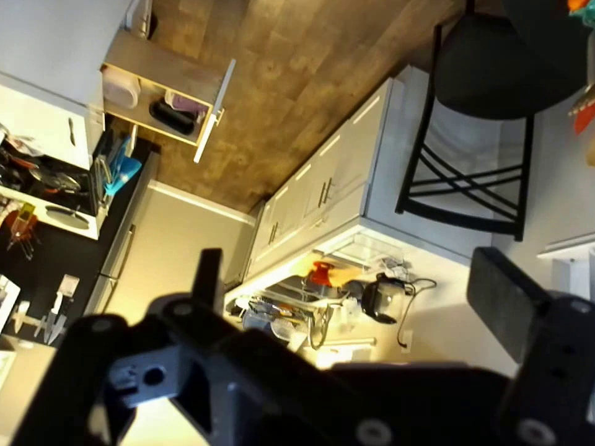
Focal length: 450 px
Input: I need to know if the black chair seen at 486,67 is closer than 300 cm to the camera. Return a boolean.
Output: True
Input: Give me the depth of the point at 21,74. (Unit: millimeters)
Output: 1576 mm.
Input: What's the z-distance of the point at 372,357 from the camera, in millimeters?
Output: 2931 mm.
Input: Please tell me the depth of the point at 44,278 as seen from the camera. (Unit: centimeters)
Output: 349.9 cm.
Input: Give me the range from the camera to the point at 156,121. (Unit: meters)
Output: 2.179 m.
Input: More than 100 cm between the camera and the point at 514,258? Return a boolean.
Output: True
